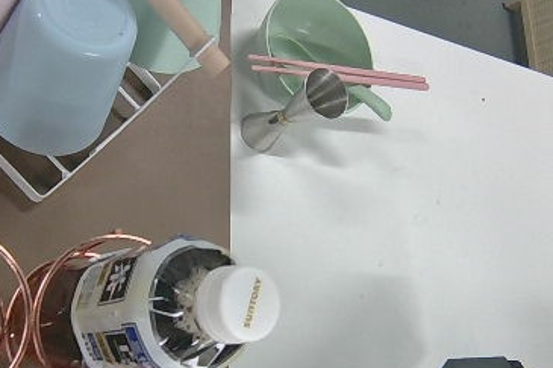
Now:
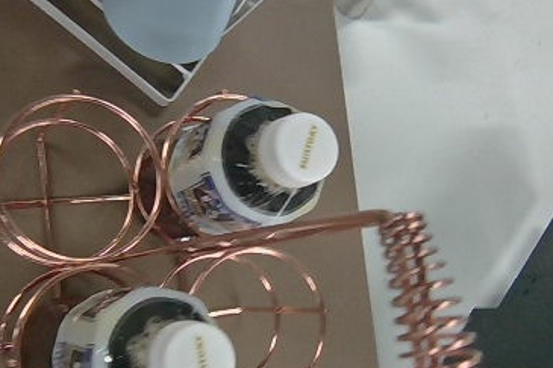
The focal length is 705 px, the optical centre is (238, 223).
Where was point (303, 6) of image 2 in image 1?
[200, 127]
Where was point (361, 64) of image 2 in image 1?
[261, 195]
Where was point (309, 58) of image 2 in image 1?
[199, 177]
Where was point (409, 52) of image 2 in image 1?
[311, 191]
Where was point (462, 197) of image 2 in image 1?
[349, 342]
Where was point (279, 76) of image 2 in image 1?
[164, 190]
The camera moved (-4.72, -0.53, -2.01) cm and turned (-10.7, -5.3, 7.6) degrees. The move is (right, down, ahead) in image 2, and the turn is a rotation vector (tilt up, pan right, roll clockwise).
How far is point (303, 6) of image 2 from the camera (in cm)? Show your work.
Same point in image 1: (200, 127)
Lens distortion: small
Without the rotation = (200, 127) rotated by (10.7, 5.3, -7.6) degrees = (243, -10)
Shift in x = 243 - 303 = -60 px
Pixels from centre = 243 - 238 = 5 px
Depth = (focal length * move right - pixels from centre * move ahead) / shift = (705 * (-4.72) - 5 * (-2.01)) / (-60) = (-3327.6 - (-10.05)) / (-60) = -3317.55 / (-60) = 55.3 cm
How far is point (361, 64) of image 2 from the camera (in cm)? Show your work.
Same point in image 1: (261, 195)
Lens distortion: small
Without the rotation = (261, 195) rotated by (10.7, 5.3, -7.6) degrees = (315, 53)
Shift in x = 315 - 361 = -46 px
Pixels from centre = 315 - 238 = 77 px
Depth = (focal length * move right - pixels from centre * move ahead) / shift = (705 * (-4.72) - 77 * (-2.01)) / (-46) = (-3327.6 - (-154.77)) / (-46) = -3172.83 / (-46) = 69.0 cm
